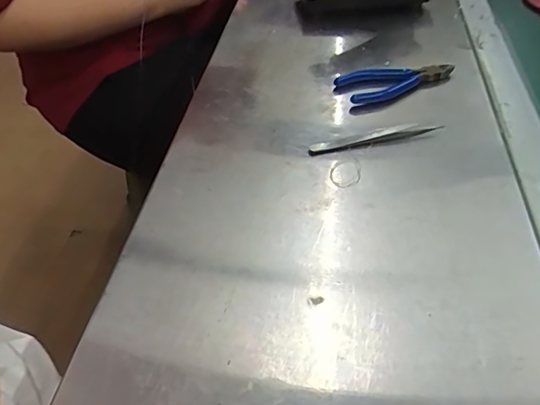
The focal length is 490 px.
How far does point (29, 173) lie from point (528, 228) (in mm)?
1399

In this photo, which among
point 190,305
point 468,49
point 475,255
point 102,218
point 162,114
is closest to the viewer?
point 190,305

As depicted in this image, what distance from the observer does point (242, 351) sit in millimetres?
301

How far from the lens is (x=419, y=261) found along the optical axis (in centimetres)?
35.1

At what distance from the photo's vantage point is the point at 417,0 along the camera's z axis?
2.047ft

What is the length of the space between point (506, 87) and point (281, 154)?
0.25 metres

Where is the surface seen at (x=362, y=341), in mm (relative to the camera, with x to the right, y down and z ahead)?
(57, 86, 305)

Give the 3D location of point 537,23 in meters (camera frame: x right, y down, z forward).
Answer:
(0.345, -0.231, 0.635)

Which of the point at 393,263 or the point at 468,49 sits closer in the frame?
the point at 393,263

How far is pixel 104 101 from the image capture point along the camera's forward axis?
765mm

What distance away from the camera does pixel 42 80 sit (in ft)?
2.58

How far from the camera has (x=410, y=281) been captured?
0.34 metres

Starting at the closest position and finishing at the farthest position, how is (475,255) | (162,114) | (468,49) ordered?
(475,255) → (468,49) → (162,114)

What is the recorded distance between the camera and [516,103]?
476 mm

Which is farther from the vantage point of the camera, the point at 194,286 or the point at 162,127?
the point at 162,127

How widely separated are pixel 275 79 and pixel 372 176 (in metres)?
0.16

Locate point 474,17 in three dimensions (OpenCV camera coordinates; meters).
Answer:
(0.257, -0.232, 0.618)

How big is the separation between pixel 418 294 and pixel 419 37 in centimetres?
36.5

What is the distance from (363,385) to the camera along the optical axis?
28.6cm

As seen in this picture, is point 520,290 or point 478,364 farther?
point 520,290

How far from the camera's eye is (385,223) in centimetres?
37.7

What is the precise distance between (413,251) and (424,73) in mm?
229

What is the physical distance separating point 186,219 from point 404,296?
170 mm
